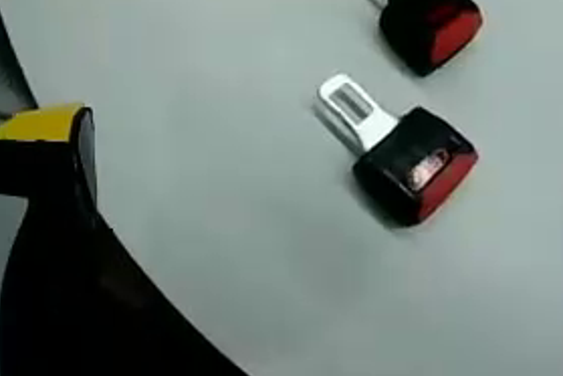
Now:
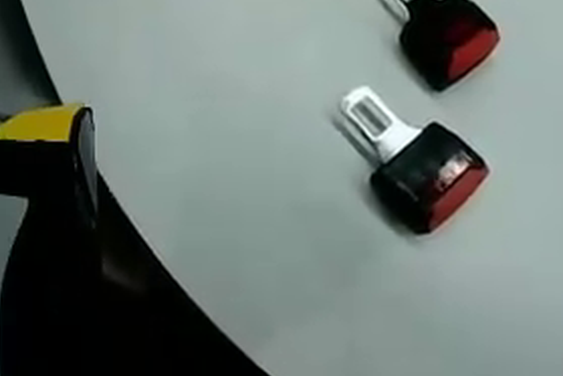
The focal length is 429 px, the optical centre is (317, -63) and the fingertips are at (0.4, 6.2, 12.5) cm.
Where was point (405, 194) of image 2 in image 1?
[392, 183]
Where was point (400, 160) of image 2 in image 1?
[384, 148]
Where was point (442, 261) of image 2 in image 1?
[433, 254]
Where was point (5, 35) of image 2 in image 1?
out of view
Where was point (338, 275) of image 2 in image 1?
[324, 271]
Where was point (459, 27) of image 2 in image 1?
[440, 10]
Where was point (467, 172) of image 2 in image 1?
[455, 159]
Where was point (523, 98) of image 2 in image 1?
[510, 82]
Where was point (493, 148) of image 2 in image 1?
[482, 132]
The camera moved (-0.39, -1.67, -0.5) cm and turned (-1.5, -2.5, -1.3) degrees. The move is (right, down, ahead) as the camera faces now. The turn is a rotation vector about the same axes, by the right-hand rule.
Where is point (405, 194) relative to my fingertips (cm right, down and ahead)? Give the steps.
In image 1: (392, 183)
Lens distortion: too large to triangulate
Depth by eye ≈ 18.9 cm
Right of the camera ≈ 4.5 cm
Down from the camera ≈ 13.2 cm
From the fingertips = (right, down, depth) − fingertips = (4.5, 13.2, 18.9) − (0.4, 6.2, 12.5) = (4.1, 7.0, 6.4) cm
Between the fingers? no
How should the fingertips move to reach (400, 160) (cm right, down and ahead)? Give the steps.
In image 1: (384, 148)
Lens distortion: too large to triangulate
Depth by eye ≈ 20.3 cm
Right of the camera ≈ 4.4 cm
Down from the camera ≈ 11.8 cm
From the fingertips = (right, down, depth) − fingertips = (4.4, 11.8, 20.3) − (0.4, 6.2, 12.5) = (4.0, 5.6, 7.8) cm
Between the fingers? no
